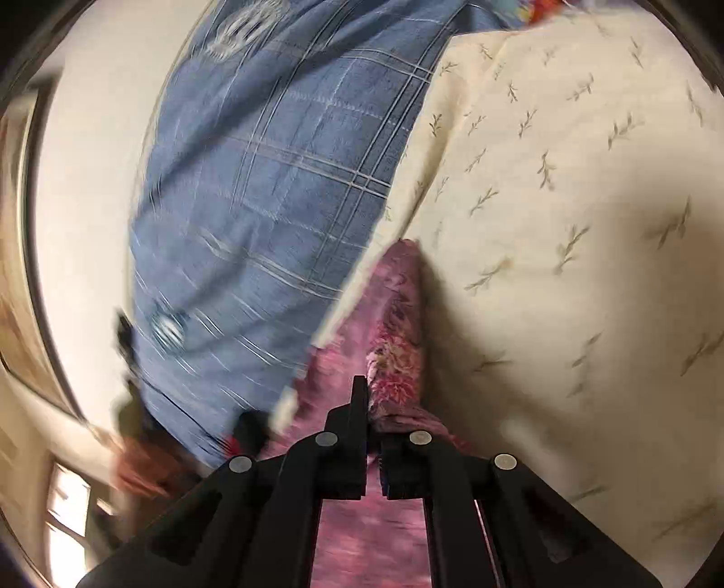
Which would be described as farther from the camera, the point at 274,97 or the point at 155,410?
the point at 155,410

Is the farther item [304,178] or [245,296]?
[245,296]

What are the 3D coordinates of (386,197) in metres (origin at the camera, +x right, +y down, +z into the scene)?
(0.022, -0.118, 0.283)

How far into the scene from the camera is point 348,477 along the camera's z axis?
7.0 cm

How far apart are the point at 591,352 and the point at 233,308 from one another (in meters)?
0.418

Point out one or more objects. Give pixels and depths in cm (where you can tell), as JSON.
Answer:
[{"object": "cream quilt", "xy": [566, 226]}, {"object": "blue cover", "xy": [271, 181], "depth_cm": 29.1}, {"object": "pale wall", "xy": [90, 203]}]

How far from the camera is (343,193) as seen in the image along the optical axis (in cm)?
28.9

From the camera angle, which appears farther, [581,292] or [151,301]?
[151,301]

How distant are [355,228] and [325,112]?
0.141 meters

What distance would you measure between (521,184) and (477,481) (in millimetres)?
132

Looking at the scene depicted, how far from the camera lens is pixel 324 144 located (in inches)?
10.46

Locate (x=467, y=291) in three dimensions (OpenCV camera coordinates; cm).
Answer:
(5.5, -0.9, 14.4)

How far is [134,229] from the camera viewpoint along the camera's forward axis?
358 mm

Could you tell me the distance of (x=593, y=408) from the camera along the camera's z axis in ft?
0.233

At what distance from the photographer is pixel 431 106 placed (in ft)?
0.699

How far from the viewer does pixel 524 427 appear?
0.315ft

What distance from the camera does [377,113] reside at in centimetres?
24.4

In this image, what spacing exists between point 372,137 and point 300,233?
140 millimetres
